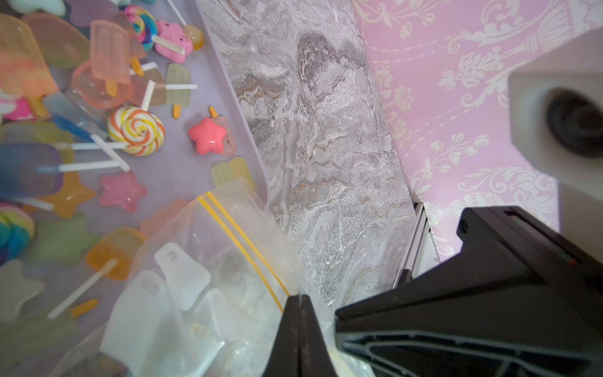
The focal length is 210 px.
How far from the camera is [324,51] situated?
11.95 inches

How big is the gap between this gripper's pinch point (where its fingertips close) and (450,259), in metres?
0.072

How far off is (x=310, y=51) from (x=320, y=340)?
296 millimetres

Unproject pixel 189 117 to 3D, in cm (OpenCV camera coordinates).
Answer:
(-7.6, -4.4, 14.7)

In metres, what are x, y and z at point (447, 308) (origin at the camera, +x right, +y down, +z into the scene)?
(0.058, 0.045, 0.083)

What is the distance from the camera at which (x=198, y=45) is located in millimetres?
152

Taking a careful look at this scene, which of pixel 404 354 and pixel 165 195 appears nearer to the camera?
pixel 404 354

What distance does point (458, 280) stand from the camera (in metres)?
0.088

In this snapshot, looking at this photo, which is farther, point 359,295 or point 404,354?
point 359,295

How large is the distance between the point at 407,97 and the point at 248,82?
408 millimetres

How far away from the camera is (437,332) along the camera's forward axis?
0.079 m

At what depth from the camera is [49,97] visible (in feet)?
0.304

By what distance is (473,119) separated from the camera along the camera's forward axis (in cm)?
42.0

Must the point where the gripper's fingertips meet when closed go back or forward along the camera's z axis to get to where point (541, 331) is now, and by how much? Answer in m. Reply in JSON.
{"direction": "back", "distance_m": 0.028}

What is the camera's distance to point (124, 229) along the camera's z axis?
11.0 cm

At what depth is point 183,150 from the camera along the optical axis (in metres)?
0.141

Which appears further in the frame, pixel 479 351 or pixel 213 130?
pixel 213 130

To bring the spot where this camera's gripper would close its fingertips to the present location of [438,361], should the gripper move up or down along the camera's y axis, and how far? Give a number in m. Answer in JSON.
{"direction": "down", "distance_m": 0.028}

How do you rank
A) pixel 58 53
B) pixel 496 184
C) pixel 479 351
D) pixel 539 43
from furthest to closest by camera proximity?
pixel 496 184, pixel 539 43, pixel 58 53, pixel 479 351

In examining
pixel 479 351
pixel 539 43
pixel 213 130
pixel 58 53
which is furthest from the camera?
pixel 539 43

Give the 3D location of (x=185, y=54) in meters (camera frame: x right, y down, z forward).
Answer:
(-0.076, -0.082, 0.141)

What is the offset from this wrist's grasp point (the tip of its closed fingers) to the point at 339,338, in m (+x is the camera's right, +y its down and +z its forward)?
(0.018, 0.015, 0.001)

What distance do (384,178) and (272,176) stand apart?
0.853ft

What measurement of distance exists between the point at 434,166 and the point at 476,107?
0.133 meters

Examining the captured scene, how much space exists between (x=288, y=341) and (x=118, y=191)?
11.2 centimetres

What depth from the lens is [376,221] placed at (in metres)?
0.336

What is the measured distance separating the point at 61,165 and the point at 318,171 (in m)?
0.203
